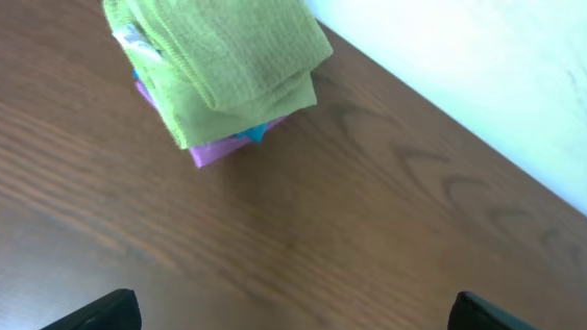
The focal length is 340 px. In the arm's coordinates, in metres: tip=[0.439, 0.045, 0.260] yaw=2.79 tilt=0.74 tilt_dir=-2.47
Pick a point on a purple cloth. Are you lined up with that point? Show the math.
Purple cloth: at (211, 151)
Going straight down, the gripper lands at: (173, 259)
Offset right in the image ≈ 0.028 m
Offset up in the image ≈ 0.108 m
Image right, in the arm's axes = (cos(yaw), sin(yaw)) = (cos(2.79), sin(2.79)) = (-0.939, 0.344)
Image up, in the arm's axes = (-sin(yaw), cos(yaw)) = (-0.344, -0.939)
Move = offset right × image right + offset up × image up = 0.028 × (-0.939, 0.344) + 0.108 × (-0.344, -0.939) = (-0.063, -0.092) m
Target = tip + move = (0.439, 0.045) + (-0.063, -0.092) = (0.376, -0.047) m
Length of the move = √((-0.063)² + (-0.092)²) = 0.112 m
Lined up (within 0.02 m)? 0.112 ≥ 0.02, so no
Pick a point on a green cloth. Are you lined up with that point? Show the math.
Green cloth: at (241, 48)
Going straight down, the gripper lands at: (173, 259)
Offset right in the image ≈ 0.031 m
Offset up in the image ≈ 0.177 m
Image right, in the arm's axes = (cos(yaw), sin(yaw)) = (cos(2.79), sin(2.79)) = (-0.939, 0.344)
Image up, in the arm's axes = (-sin(yaw), cos(yaw)) = (-0.344, -0.939)
Move = offset right × image right + offset up × image up = 0.031 × (-0.939, 0.344) + 0.177 × (-0.344, -0.939) = (-0.090, -0.156) m
Target = tip + move = (0.439, 0.045) + (-0.090, -0.156) = (0.349, -0.111) m
Length of the move = √((-0.090)² + (-0.156)²) = 0.180 m
Lined up (within 0.02 m)? 0.180 ≥ 0.02, so no
